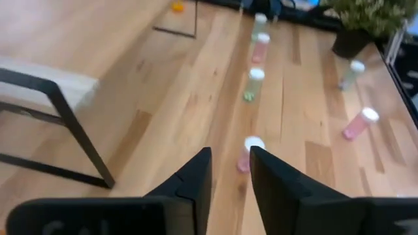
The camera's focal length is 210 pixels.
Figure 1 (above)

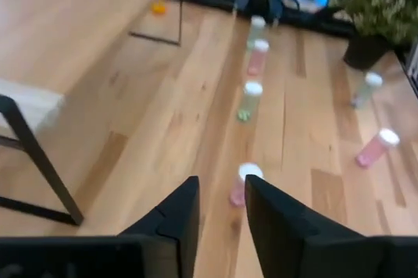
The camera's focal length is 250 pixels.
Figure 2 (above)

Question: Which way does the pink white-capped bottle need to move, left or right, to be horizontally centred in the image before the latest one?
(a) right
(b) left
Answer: b

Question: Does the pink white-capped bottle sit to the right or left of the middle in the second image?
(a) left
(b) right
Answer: b

